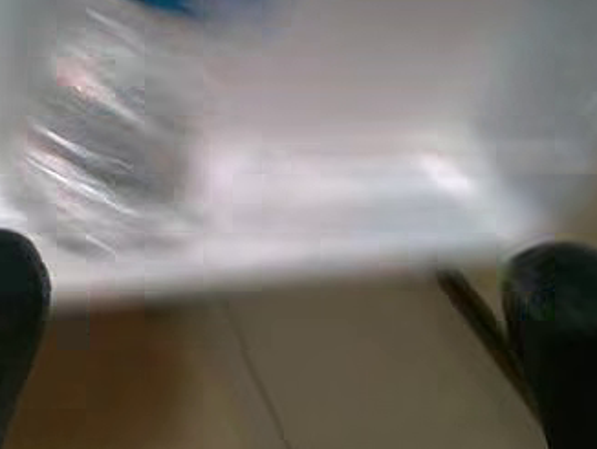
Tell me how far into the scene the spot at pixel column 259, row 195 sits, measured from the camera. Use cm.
Estimated at 32.0 centimetres.
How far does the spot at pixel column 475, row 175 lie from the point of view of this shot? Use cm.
About 39.0 centimetres from the camera.
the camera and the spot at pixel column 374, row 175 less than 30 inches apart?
yes
